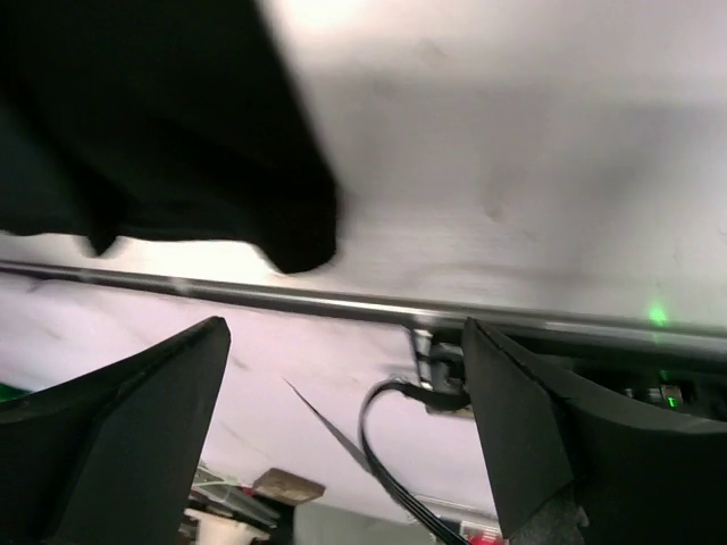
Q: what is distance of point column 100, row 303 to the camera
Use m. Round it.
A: 0.26 meters
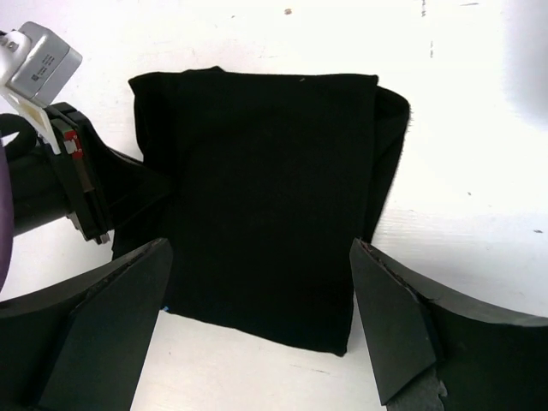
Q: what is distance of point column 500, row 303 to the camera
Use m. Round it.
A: 0.25 meters
